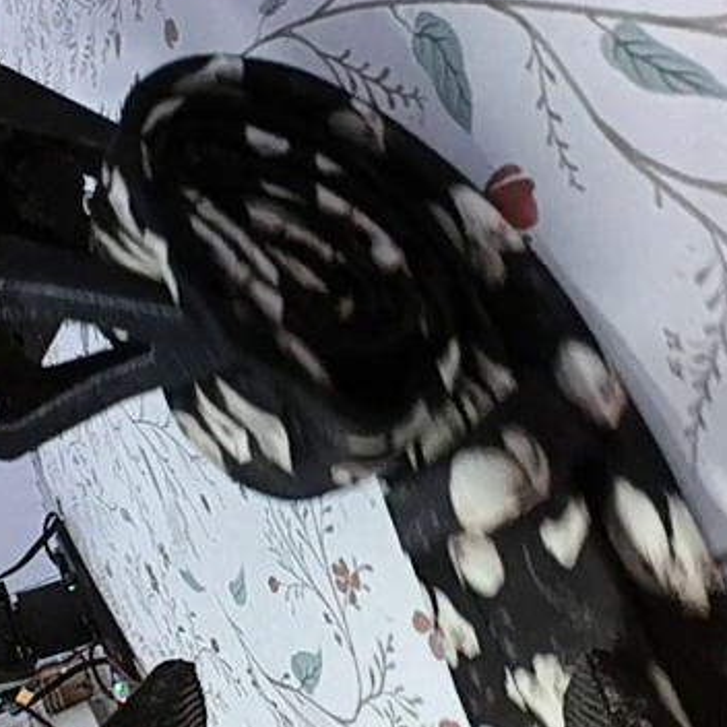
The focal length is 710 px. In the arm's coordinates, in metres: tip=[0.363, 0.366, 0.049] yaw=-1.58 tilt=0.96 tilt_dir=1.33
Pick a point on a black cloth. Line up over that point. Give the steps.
Black cloth: at (409, 350)
Going straight down, the gripper lands at: (522, 611)
Offset right in the picture ≈ -0.014 m
Offset up in the picture ≈ 0.045 m
Picture right, in the arm's axes = (cos(yaw), sin(yaw)) = (cos(-1.58), sin(-1.58)) = (-0.009, -1.000)
Picture up, in the arm's axes = (-sin(yaw), cos(yaw)) = (1.000, -0.009)
Move = offset right × picture right + offset up × picture up = -0.014 × (-0.009, -1.000) + 0.045 × (1.000, -0.009) = (0.045, 0.014) m
Target = tip + move = (0.363, 0.366) + (0.045, 0.014) = (0.408, 0.380) m
Length of the move = √(0.045² + 0.014²) = 0.047 m
Lined up before the move (within 0.02 m)? 0.047 ≥ 0.02, so no
